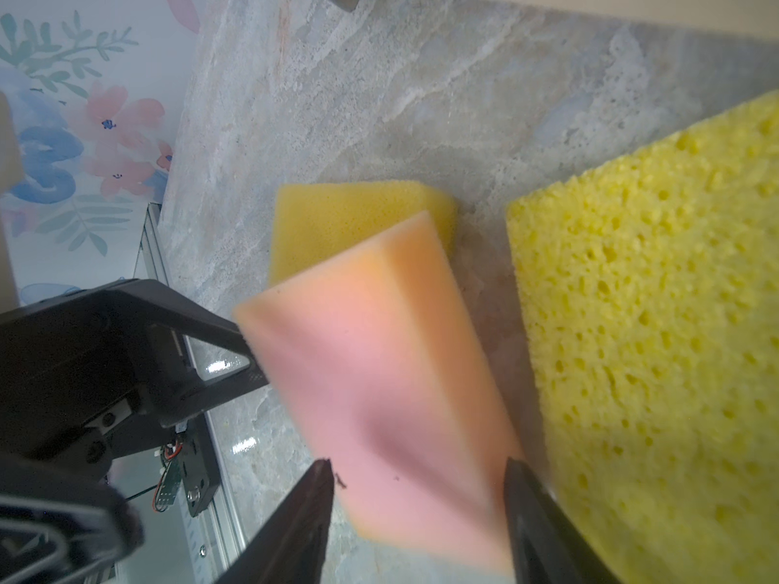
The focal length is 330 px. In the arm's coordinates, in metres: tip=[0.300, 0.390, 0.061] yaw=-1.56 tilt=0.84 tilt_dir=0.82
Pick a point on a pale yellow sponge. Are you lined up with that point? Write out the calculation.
Pale yellow sponge: at (713, 264)
Where the gripper would land if lowered straight down: (465, 447)
Offset right in the image ≈ 0.070 m
Offset up in the image ≈ 0.054 m
Image right, in the arm's axes = (cos(yaw), sin(yaw)) = (cos(-1.56), sin(-1.56)) = (0.011, -1.000)
Image up, in the arm's axes = (-sin(yaw), cos(yaw)) = (1.000, 0.011)
Move = offset right × image right + offset up × image up = 0.070 × (0.011, -1.000) + 0.054 × (1.000, 0.011) = (0.055, -0.069) m
Target = tip + move = (0.300, 0.390) + (0.055, -0.069) = (0.355, 0.321) m
Distance to move = √(0.055² + (-0.069)²) = 0.088 m
Lined up (within 0.02 m)? 0.088 ≥ 0.02, so no
